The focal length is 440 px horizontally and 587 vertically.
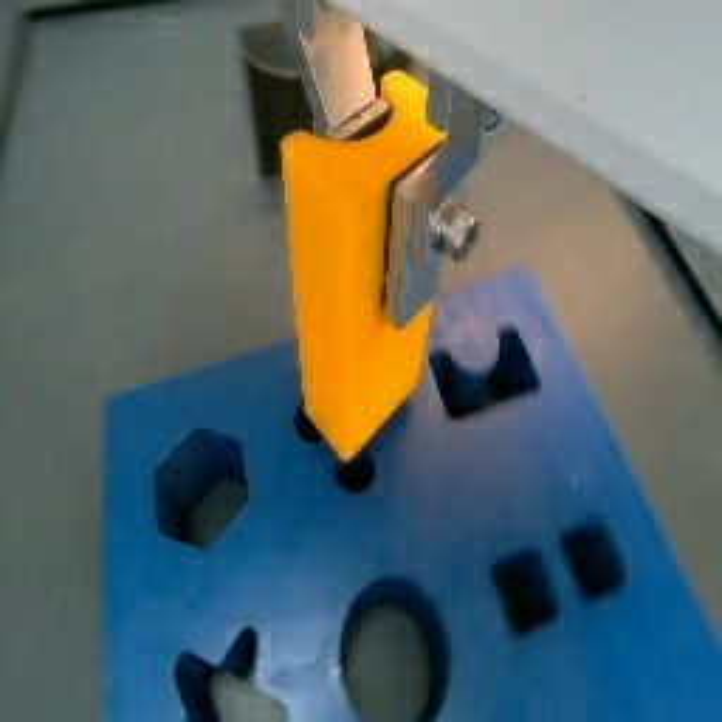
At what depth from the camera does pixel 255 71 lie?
0.294 metres

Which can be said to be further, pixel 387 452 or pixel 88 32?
pixel 88 32

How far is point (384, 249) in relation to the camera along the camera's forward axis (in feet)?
0.441

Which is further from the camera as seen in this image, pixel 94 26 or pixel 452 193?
pixel 94 26

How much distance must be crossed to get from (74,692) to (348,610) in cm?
13.8

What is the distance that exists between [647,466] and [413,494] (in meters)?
0.155

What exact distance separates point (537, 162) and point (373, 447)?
0.260 meters

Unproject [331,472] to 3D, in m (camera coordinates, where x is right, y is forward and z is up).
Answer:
(-0.009, 0.197, -0.036)

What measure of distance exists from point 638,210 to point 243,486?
1.077 feet

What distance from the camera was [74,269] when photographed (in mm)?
308

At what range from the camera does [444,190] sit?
0.374ft

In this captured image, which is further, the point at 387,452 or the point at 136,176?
the point at 136,176

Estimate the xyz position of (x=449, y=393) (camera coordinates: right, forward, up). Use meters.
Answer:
(0.052, 0.238, -0.012)

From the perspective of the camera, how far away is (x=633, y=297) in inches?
11.94

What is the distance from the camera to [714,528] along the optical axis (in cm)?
23.8

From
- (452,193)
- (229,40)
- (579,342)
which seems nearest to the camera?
(452,193)

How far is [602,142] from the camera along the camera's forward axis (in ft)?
0.214

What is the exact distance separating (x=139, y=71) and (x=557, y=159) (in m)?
0.376

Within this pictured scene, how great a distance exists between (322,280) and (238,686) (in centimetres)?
14.6

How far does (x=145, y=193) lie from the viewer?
1.115ft

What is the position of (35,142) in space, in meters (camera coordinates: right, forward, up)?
(-0.263, 0.363, 0.138)

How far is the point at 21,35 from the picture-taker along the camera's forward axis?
0.426m

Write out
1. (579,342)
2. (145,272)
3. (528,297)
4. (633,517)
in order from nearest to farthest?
(633,517) → (528,297) → (579,342) → (145,272)
